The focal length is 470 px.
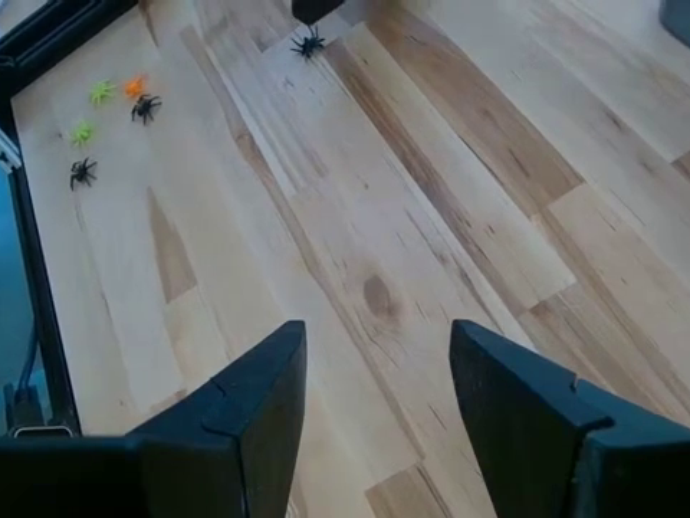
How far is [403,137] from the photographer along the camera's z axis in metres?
0.352

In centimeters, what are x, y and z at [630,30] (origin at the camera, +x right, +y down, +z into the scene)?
(19.9, -15.9, 32.3)

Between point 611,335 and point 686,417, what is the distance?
0.053 m

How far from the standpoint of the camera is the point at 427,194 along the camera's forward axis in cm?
33.1

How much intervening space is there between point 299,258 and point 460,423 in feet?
0.518

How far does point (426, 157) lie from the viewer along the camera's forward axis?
1.118 ft

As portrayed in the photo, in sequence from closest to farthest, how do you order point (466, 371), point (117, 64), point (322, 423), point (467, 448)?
point (466, 371) < point (467, 448) < point (322, 423) < point (117, 64)

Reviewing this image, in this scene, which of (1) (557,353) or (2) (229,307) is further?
(2) (229,307)

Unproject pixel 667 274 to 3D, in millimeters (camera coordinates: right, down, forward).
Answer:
(186, 9, 268)

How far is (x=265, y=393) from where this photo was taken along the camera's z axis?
0.226 feet

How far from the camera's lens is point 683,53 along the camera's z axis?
12.07 inches

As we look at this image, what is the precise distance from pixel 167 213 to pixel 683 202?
377 millimetres

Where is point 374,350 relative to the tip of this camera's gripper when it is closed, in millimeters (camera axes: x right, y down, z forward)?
(10, 41, 197)

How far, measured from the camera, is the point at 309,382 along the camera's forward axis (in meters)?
0.313

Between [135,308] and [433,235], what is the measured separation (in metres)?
0.245

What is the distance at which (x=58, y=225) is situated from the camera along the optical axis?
44.0 cm

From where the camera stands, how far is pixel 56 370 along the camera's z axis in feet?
1.251

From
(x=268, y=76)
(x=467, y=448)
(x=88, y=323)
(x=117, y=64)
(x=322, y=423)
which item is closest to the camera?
(x=467, y=448)

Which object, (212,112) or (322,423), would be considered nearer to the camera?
(322,423)

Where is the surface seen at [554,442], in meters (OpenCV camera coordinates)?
(0.029, 0.025, 0.065)

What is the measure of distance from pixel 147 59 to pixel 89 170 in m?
0.131

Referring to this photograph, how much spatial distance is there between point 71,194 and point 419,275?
35.1cm

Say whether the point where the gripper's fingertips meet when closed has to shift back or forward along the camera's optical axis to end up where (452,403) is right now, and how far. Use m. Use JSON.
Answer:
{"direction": "forward", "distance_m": 0.172}

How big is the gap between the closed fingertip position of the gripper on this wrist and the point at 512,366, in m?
0.035

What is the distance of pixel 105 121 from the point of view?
468 mm

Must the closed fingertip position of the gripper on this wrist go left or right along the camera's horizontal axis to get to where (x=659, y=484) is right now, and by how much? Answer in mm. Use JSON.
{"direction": "right", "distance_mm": 22}

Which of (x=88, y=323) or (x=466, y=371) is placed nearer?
(x=466, y=371)
